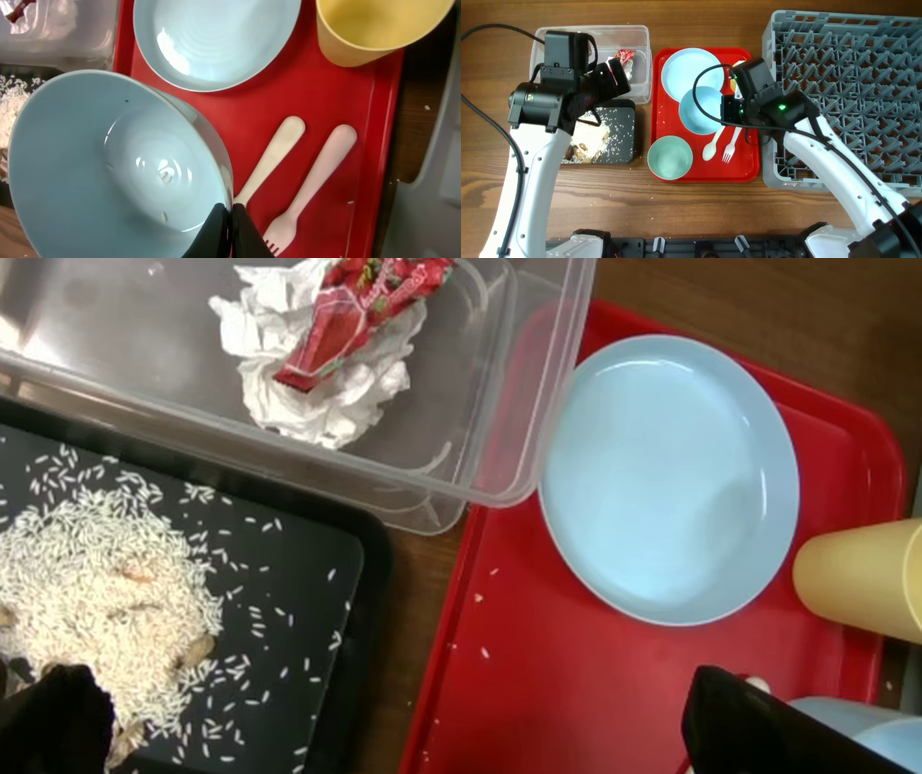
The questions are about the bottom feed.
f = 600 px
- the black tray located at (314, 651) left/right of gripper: left
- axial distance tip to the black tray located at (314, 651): 191 mm
